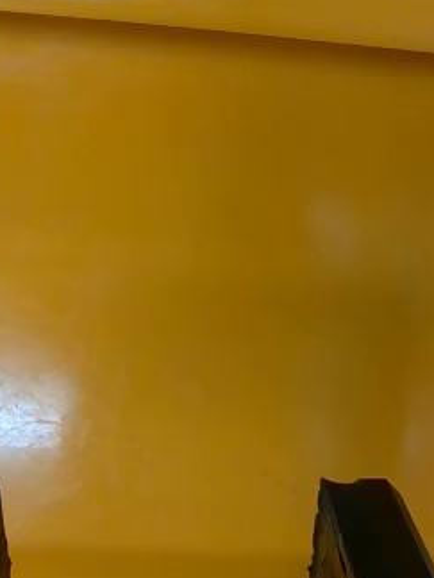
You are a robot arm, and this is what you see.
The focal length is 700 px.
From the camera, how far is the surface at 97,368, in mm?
Looks like 276 mm.
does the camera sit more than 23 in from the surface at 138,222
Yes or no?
No
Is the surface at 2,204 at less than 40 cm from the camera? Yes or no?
Yes
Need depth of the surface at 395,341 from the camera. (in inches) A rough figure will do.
Its depth is about 11 in.
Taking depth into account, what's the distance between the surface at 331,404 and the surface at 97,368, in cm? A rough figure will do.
The distance is about 9 cm.
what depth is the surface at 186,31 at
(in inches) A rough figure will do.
The surface at 186,31 sits about 9 in away.
